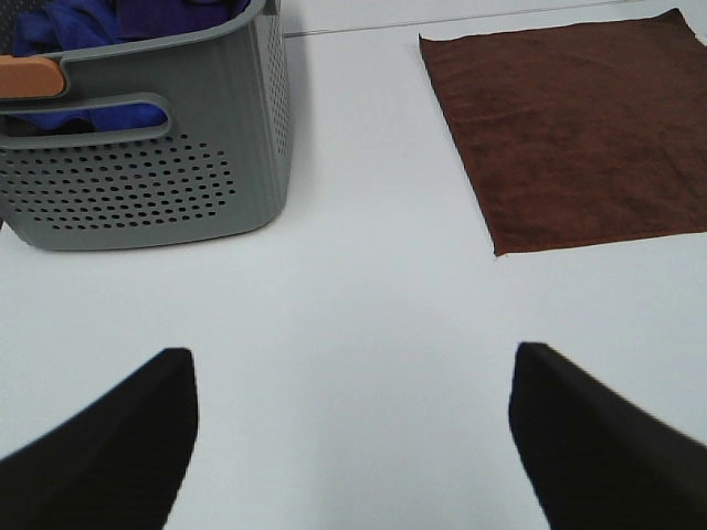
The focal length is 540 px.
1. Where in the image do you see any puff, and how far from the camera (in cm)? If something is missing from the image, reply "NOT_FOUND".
NOT_FOUND
2. What's the depth of the towel at column 576, row 133 in this frame? Use cm. Number only. If something is missing from the image, reply "NOT_FOUND".
54.8
3. What is the distance between the camera and the spot at pixel column 579, row 67? Use cm. Number only.
62.1
